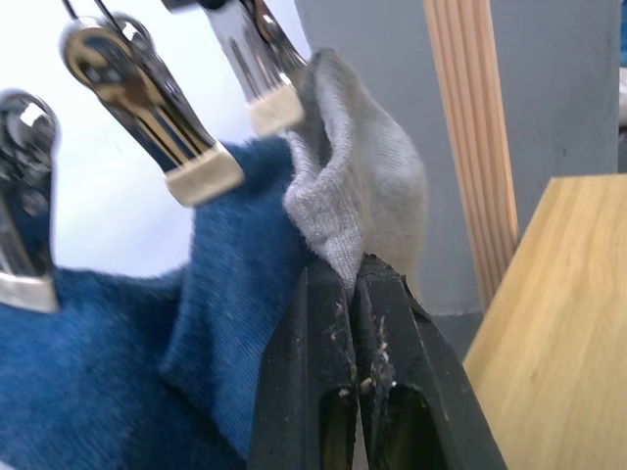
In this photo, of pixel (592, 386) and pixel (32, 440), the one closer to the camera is pixel (32, 440).
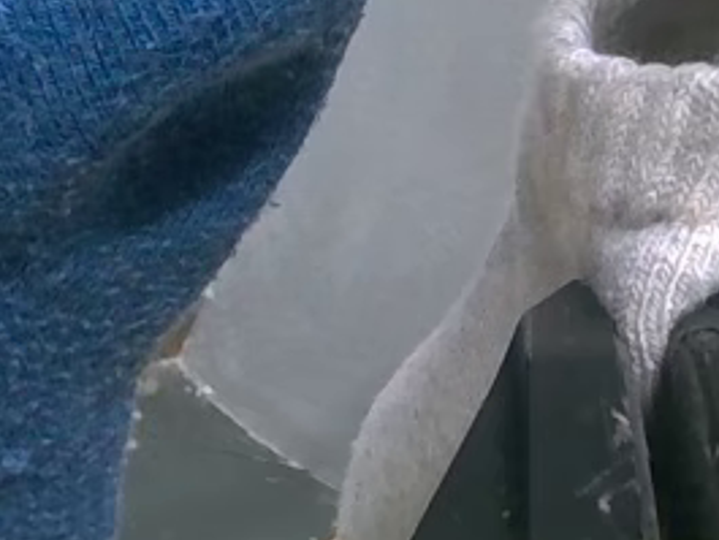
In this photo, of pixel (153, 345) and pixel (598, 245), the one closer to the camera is pixel (598, 245).
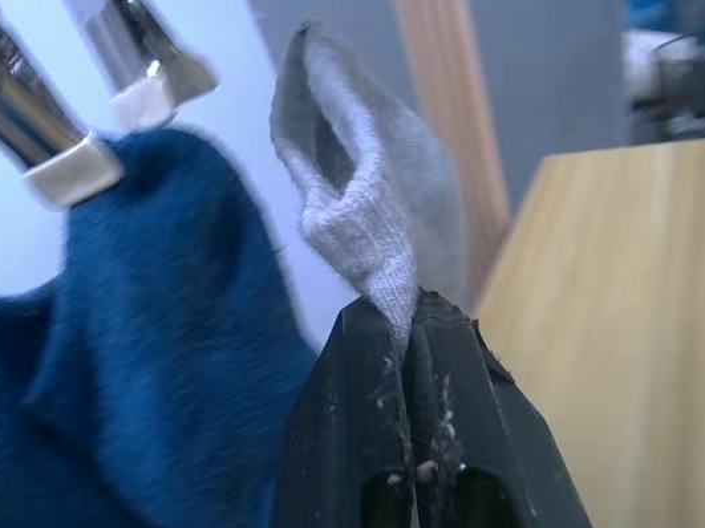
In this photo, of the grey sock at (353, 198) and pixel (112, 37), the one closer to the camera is the grey sock at (353, 198).
